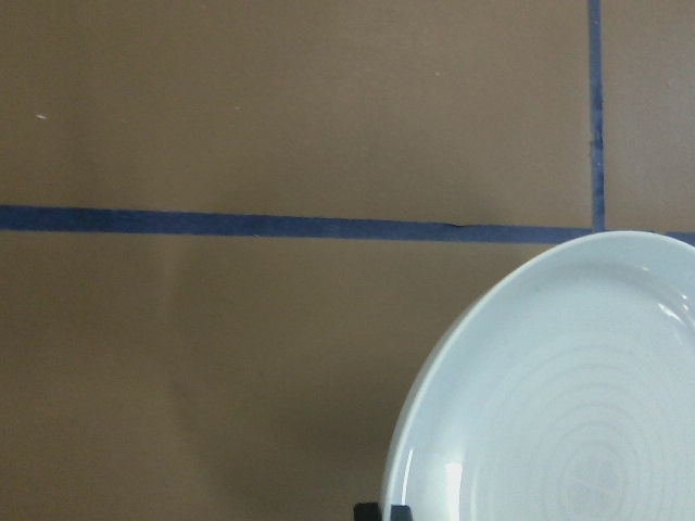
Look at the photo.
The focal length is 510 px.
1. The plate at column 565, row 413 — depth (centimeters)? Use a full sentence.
From the viewpoint of this photo, the plate at column 565, row 413 is 19.2 cm away.
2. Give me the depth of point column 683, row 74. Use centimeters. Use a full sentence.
Measured from the camera, point column 683, row 74 is 33.0 cm away.
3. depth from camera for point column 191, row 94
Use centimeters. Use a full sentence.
From the viewpoint of this photo, point column 191, row 94 is 21.6 cm away.
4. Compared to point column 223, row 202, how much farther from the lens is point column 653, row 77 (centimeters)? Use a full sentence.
Depth-wise, point column 653, row 77 exceeds point column 223, row 202 by 10.0 cm.
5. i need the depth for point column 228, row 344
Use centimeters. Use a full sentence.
The distance between the lens and point column 228, row 344 is 22.0 cm.
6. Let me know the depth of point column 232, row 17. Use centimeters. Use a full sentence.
From the lens, point column 232, row 17 is about 22.3 cm away.
